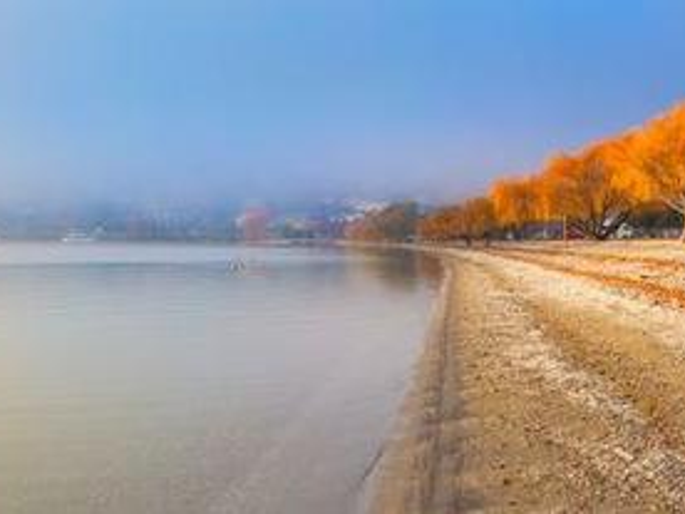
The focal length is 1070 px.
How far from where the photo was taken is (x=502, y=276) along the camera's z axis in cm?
7029

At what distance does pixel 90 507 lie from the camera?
12157 millimetres

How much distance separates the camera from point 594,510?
37.2ft

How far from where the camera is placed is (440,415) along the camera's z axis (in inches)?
704

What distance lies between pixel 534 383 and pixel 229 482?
874 centimetres

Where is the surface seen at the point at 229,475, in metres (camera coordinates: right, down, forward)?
(-1.45, 2.82, 13.78)

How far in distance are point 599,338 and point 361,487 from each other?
16.0 m

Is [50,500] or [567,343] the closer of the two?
[50,500]

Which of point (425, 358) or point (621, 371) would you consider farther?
point (425, 358)

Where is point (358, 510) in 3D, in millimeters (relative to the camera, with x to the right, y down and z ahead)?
(185, 2858, 12030)

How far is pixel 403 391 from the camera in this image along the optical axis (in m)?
21.5

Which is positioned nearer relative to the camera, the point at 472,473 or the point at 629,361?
the point at 472,473

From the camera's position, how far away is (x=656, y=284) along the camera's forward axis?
1970 inches

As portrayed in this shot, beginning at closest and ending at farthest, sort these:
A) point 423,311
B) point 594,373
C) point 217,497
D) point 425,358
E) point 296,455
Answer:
point 217,497
point 296,455
point 594,373
point 425,358
point 423,311

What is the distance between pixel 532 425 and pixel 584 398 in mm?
2444

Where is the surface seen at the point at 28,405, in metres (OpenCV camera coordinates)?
(-5.78, 2.74, 19.77)

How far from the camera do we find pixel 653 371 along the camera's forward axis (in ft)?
69.0

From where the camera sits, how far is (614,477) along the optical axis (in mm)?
12567

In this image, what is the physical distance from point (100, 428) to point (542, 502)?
8.32 m

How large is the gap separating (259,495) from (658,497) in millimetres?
4577

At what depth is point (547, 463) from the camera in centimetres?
1362

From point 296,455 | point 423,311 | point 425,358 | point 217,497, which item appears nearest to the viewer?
point 217,497

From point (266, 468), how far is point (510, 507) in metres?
3.87
